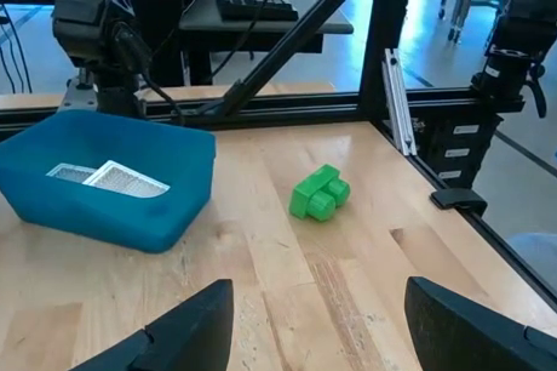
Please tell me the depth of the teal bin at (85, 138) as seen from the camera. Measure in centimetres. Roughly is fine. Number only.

44

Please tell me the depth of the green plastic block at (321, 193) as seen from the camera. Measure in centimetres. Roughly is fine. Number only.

39

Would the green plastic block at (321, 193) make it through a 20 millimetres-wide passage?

No

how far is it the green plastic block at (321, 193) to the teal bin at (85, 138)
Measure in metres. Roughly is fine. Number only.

0.27

